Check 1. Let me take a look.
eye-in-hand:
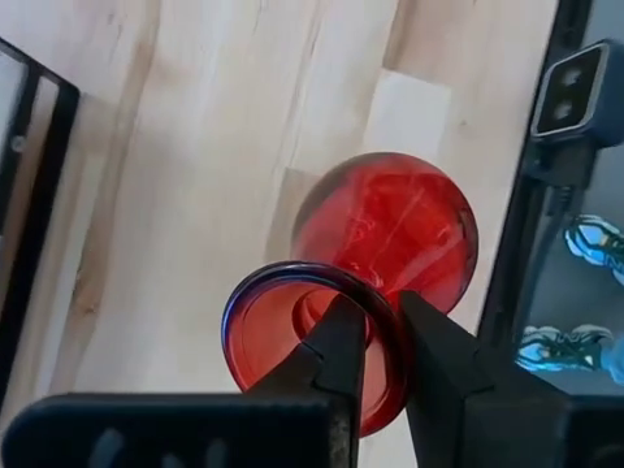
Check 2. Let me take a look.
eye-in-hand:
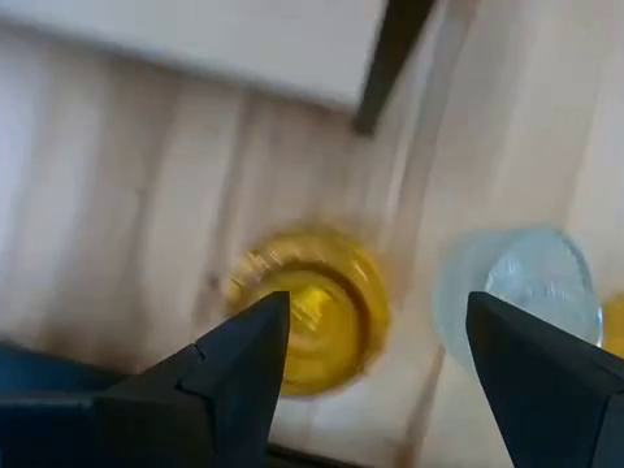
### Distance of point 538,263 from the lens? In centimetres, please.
14.7

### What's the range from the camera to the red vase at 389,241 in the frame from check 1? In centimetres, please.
11.8

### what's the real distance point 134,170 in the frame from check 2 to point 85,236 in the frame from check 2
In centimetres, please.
4.1

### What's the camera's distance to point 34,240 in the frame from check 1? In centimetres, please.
23.1

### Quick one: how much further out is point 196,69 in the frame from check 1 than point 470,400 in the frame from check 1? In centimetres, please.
17.5

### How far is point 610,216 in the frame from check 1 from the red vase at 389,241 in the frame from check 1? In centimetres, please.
132.6

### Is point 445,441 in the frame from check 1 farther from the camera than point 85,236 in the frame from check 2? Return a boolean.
False

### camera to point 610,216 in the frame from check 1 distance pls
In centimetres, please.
114.2

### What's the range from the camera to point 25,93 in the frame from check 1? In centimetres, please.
19.1

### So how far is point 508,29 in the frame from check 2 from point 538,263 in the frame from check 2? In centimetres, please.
13.5

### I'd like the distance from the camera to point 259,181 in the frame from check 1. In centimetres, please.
23.7

